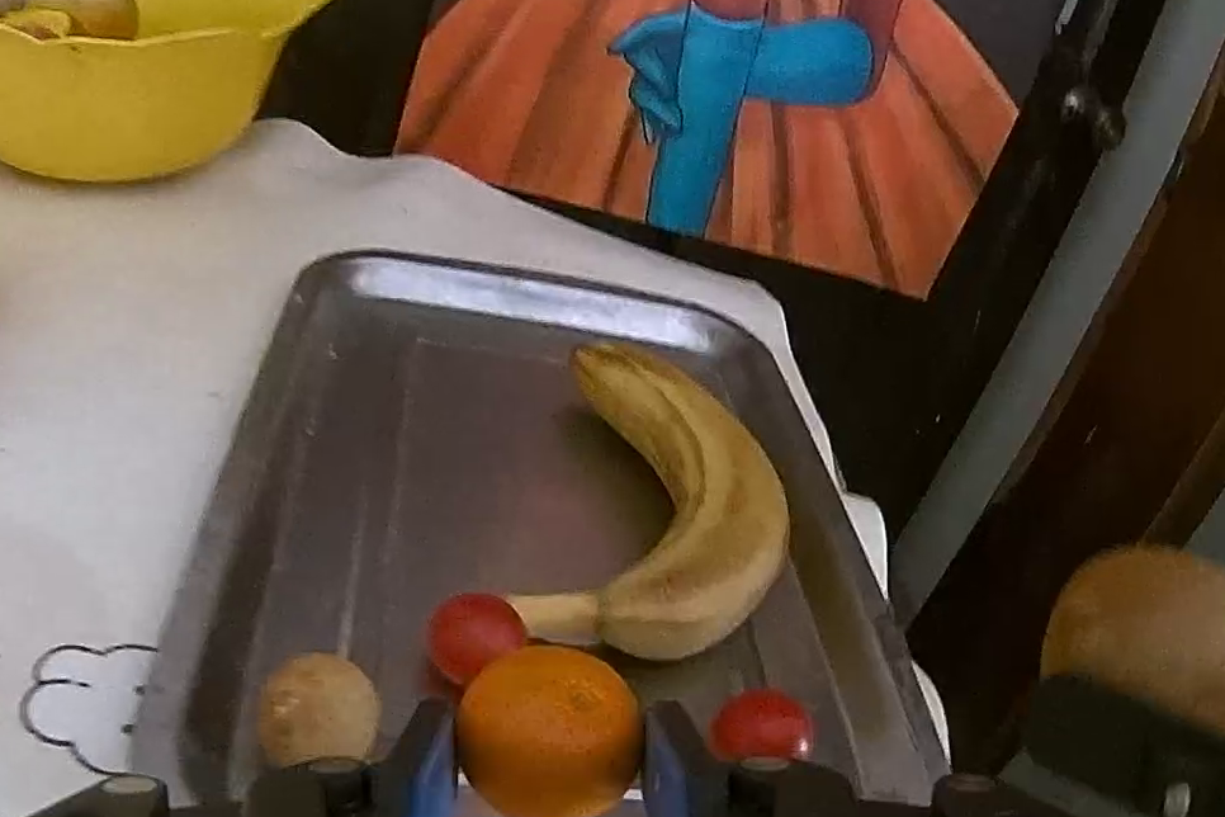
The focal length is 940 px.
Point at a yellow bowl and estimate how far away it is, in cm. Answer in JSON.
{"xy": [119, 83], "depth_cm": 35.5}
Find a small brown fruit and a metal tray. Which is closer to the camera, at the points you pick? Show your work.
Small brown fruit: pixel (318, 711), depth ≈ 19.5 cm
Metal tray: pixel (341, 431), depth ≈ 31.5 cm
Comparison: 19.5 < 31.5
Answer: small brown fruit
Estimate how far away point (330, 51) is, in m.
0.733
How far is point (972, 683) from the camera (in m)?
0.992
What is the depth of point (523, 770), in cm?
13.7
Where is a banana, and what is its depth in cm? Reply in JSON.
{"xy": [696, 495], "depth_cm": 29.0}
